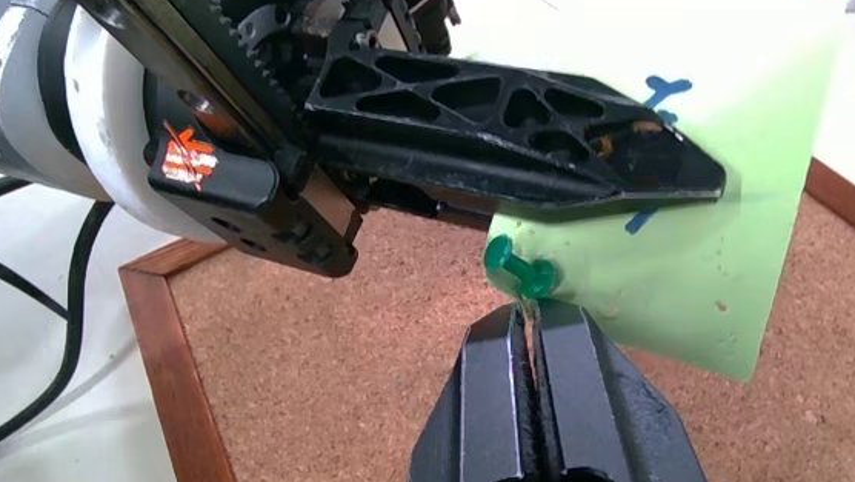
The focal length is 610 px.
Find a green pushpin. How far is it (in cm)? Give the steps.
Location: (538, 276)
Edge pixels: (487, 249), (554, 289)
Span in the image = sqrt((554 - 487)^2 + (289 - 249)^2) = 78 px
Real span: about 1.5 cm
Depth = focal length * real span / span in the image = 610 * 1.5 / 78 = 11.7 cm
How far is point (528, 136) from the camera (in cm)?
10.7
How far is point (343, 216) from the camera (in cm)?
12.8
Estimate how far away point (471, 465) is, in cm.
6.6
